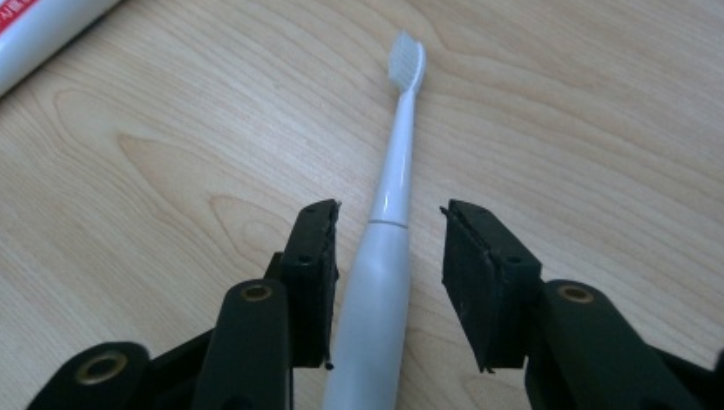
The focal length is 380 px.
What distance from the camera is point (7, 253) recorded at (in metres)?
0.165

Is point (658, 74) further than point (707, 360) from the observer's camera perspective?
Yes

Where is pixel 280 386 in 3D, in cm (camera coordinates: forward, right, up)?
(4.9, -1.1, -2.4)

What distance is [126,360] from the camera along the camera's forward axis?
0.183ft

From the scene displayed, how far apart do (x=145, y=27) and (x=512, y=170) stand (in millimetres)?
190

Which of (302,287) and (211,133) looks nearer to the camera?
(302,287)

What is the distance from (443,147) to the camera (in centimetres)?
16.5

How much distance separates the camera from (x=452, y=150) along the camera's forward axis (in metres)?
0.164

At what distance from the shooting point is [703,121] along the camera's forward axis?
16.1cm

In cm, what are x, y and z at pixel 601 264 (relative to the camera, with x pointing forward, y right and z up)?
(15.0, 9.5, -2.3)

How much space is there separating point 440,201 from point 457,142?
28mm

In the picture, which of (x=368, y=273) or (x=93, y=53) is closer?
(x=368, y=273)

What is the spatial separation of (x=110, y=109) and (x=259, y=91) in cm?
7.2

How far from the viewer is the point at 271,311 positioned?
6.4 cm

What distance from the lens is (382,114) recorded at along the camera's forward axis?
170 millimetres

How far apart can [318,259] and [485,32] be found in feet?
0.500

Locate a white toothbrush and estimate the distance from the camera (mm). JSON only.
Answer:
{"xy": [386, 250], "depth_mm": 145}

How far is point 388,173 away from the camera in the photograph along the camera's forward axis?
6.26 inches
